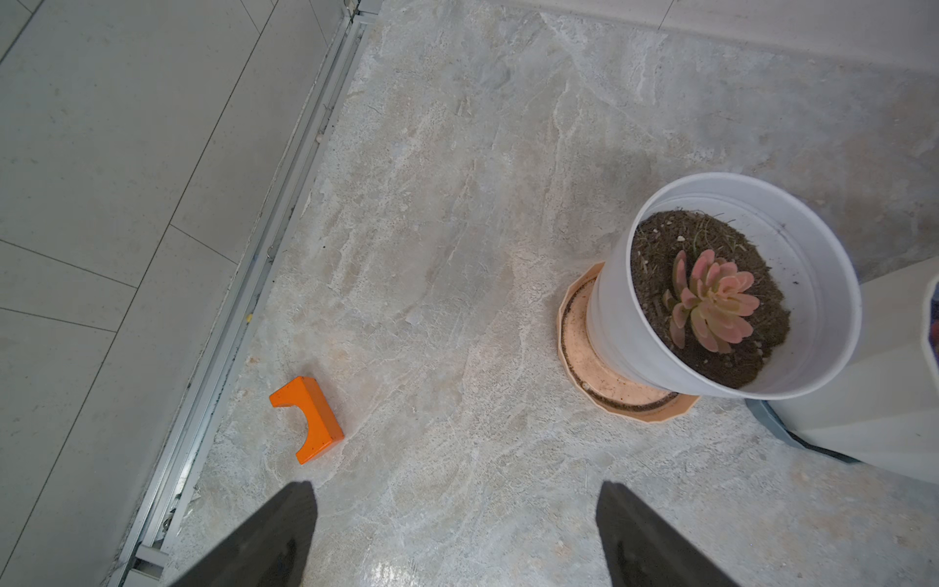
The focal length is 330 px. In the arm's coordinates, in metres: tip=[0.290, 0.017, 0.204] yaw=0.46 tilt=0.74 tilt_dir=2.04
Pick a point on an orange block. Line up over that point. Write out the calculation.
Orange block: pixel (301, 394)
Where the gripper would land: (458, 436)
Offset right in the picture ≈ -0.127 m
Offset up in the picture ≈ 0.033 m
Picture right, in the arm's axes = (cos(yaw), sin(yaw)) = (cos(0.46), sin(0.46)) = (0.896, 0.444)
Picture up, in the arm's axes = (-sin(yaw), cos(yaw)) = (-0.444, 0.896)
Move = offset right * picture right + offset up * picture up = -0.127 * (0.896, 0.444) + 0.033 * (-0.444, 0.896) = (-0.128, -0.027) m
Target = tip + move = (0.290, 0.017) + (-0.128, -0.027) = (0.162, -0.010) m
Distance to move = sqrt((-0.128)^2 + (-0.027)^2) = 0.131 m
Lined up to begin with (within 0.02 m)? 0.131 >= 0.02, so no
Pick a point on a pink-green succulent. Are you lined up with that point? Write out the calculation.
Pink-green succulent: pixel (712, 300)
Where the gripper would land: (458, 436)
Offset right in the picture ≈ 0.162 m
Offset up in the picture ≈ 0.083 m
Picture right, in the arm's axes = (cos(yaw), sin(yaw)) = (cos(0.46), sin(0.46)) = (0.896, 0.444)
Picture up, in the arm's axes = (-sin(yaw), cos(yaw)) = (-0.444, 0.896)
Move = offset right * picture right + offset up * picture up = 0.162 * (0.896, 0.444) + 0.083 * (-0.444, 0.896) = (0.108, 0.146) m
Target = tip + move = (0.290, 0.017) + (0.108, 0.146) = (0.398, 0.163) m
Distance to move = sqrt(0.108^2 + 0.146^2) = 0.182 m
Lined up (within 0.02 m)? 0.182 >= 0.02, so no
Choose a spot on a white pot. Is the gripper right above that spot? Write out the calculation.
White pot: pixel (800, 249)
Where the gripper would land: (458, 436)
Offset right in the picture ≈ 0.220 m
Offset up in the picture ≈ 0.112 m
Picture right, in the arm's axes = (cos(yaw), sin(yaw)) = (cos(0.46), sin(0.46)) = (0.896, 0.444)
Picture up, in the arm's axes = (-sin(yaw), cos(yaw)) = (-0.444, 0.896)
Move = offset right * picture right + offset up * picture up = 0.220 * (0.896, 0.444) + 0.112 * (-0.444, 0.896) = (0.147, 0.198) m
Target = tip + move = (0.290, 0.017) + (0.147, 0.198) = (0.437, 0.215) m
Distance to move = sqrt(0.147^2 + 0.198^2) = 0.247 m
Lined up (within 0.02 m)? 0.247 >= 0.02, so no
